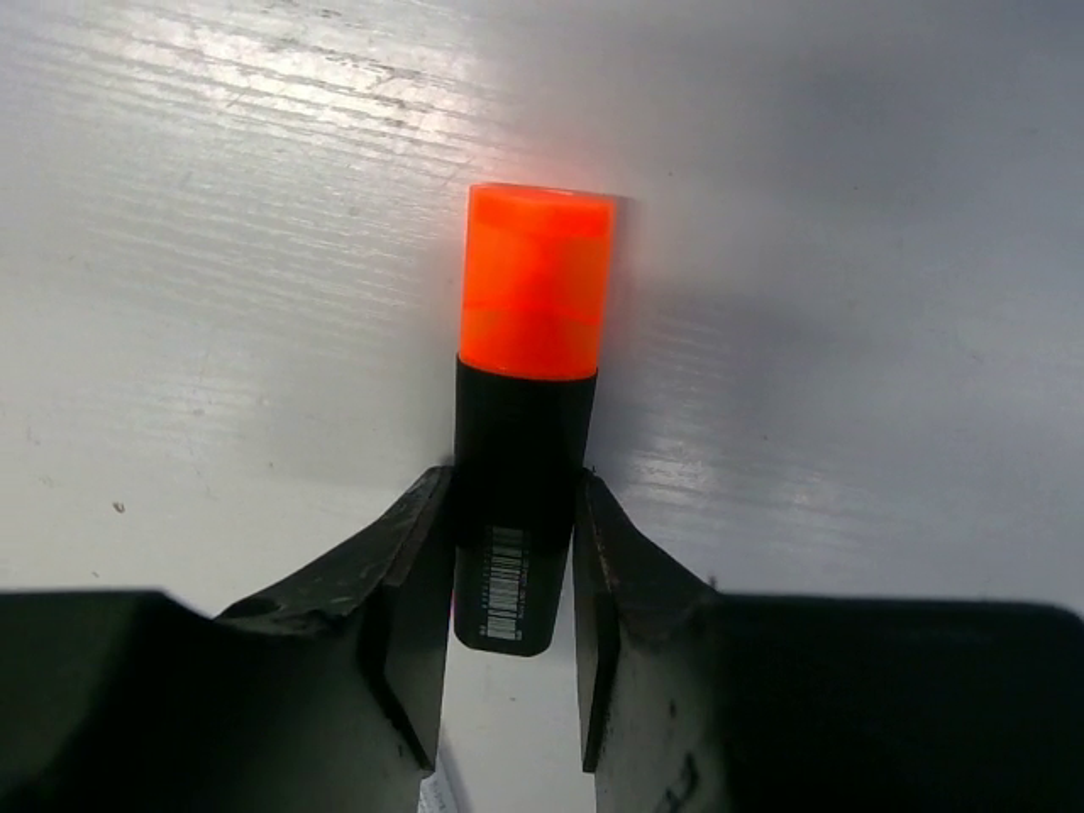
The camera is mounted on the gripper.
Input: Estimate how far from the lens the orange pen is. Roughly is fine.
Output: ~11cm
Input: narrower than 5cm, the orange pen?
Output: yes
